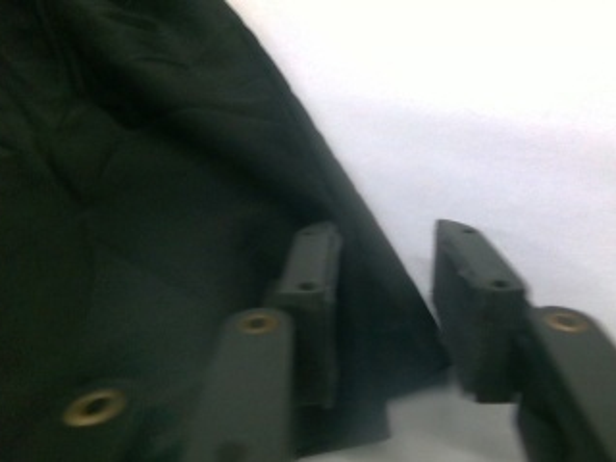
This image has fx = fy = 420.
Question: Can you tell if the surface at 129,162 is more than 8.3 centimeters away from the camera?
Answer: yes

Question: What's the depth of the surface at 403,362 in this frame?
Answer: Close to 10.0 centimeters.

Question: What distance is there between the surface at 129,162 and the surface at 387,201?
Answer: Close to 10.3 centimeters.

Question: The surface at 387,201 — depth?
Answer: Somewhere near 13.8 centimeters.

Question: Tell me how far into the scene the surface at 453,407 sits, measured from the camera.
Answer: Maybe 9.5 centimeters.

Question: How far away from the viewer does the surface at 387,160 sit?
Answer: Around 15.0 centimeters.

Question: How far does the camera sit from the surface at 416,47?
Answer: I'd estimate 17.1 centimeters.

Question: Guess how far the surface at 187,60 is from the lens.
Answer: The camera is 18.1 centimeters from the surface at 187,60.

